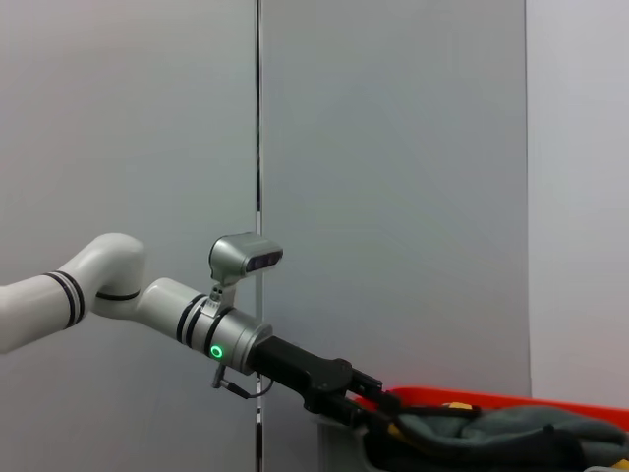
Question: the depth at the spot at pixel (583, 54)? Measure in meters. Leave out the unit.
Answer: 0.813

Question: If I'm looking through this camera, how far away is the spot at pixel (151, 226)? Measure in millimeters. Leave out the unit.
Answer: 768

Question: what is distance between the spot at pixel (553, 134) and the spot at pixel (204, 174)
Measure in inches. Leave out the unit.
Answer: 19.3

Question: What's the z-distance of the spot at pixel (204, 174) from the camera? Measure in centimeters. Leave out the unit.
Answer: 78.3

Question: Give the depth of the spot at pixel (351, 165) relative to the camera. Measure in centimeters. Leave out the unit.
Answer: 81.8

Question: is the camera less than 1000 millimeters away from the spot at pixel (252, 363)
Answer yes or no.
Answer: Yes.

